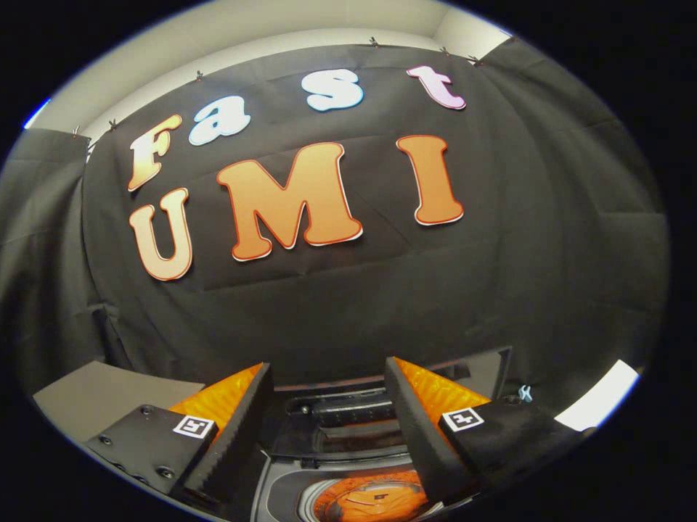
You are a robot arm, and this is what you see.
(1) does point 266,114 exceed 0.4 metres in distance from the camera
True or false?
Solution: true
(2) How far off is point 173,312 from whoever took this picture?
Solution: 0.660 metres
(3) What's the range from the camera to point 149,186?
Solution: 0.608 metres
(4) Point 349,279 to point 206,155, how far?
Solution: 0.658 metres
(5) the depth at point 131,222?
Solution: 0.617 metres
(6) Please report the distance between the lens and point 349,279.
Solution: 0.658 metres
(7) How far away from the viewer does point 206,155 sit?
Solution: 0.611 metres
(8) How far is point 446,305 from where the picture was taken?
Solution: 0.682 metres
